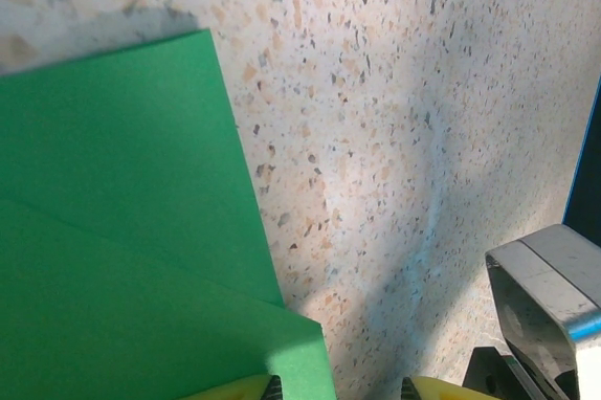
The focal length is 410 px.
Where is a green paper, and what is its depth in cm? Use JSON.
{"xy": [119, 140], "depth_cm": 5.6}
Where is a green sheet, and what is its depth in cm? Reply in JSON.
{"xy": [112, 333], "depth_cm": 6.2}
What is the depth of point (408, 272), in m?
0.15
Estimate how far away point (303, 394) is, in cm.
10.4
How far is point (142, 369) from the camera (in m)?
0.07
